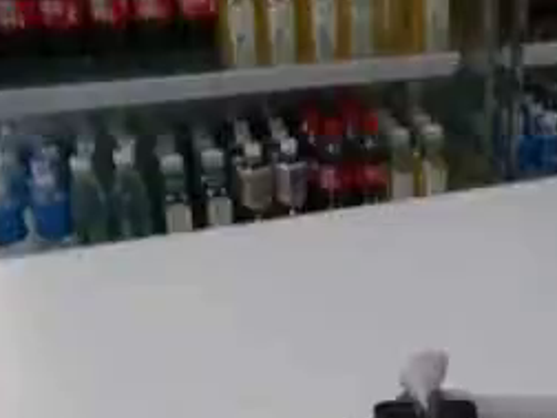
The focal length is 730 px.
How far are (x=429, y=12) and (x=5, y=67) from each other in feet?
2.40

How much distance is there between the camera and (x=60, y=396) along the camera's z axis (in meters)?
0.41

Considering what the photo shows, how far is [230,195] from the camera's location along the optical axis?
1390 mm

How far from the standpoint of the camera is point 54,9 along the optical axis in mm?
1209

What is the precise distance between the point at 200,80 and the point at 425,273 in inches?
33.28

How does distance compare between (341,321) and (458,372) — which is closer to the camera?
(458,372)

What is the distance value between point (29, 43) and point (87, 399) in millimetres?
960

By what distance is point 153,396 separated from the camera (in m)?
0.40

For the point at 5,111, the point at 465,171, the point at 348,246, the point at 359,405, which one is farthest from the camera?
the point at 465,171

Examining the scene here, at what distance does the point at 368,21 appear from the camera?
1305 mm

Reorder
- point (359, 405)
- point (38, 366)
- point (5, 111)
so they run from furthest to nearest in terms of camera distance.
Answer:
point (5, 111) > point (38, 366) > point (359, 405)

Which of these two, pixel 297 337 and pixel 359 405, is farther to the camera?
pixel 297 337

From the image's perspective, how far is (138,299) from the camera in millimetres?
490

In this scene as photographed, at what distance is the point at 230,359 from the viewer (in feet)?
1.39

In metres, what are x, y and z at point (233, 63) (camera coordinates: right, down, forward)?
(-0.073, -0.252, 1.295)

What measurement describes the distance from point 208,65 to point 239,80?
2.33 inches

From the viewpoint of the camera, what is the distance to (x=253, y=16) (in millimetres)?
1280

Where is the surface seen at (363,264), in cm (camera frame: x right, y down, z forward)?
(6.1, 3.9, 51.1)

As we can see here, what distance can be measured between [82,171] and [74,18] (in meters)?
0.25

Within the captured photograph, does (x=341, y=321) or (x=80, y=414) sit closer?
(x=80, y=414)

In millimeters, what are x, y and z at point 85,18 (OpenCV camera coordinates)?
(-303, -303, 1229)

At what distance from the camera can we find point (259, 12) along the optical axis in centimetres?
127.8

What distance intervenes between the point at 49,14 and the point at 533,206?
0.90 m
